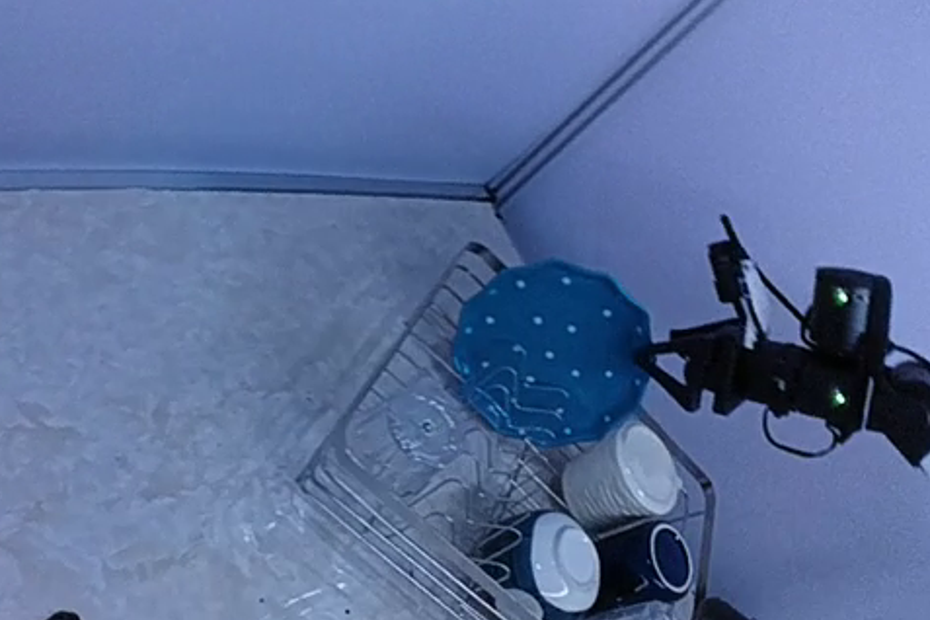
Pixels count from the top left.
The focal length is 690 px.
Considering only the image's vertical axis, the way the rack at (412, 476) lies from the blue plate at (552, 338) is down.
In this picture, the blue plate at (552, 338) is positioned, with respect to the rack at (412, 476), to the right.
